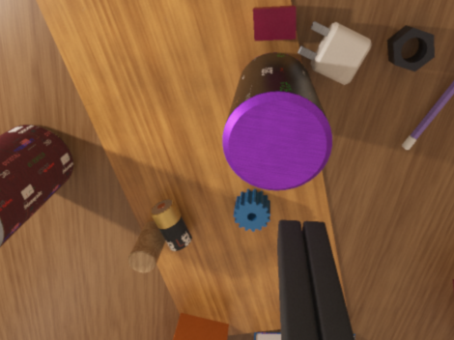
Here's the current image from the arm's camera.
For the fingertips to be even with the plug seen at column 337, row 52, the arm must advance 6.1 in.
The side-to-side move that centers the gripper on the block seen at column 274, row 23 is 0.4 in left.
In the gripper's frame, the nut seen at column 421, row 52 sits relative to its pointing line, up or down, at 2.1 in up.
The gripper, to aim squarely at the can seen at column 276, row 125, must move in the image up.
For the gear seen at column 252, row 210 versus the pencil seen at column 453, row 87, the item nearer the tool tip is the gear.
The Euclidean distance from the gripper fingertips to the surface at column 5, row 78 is 12.7 in.
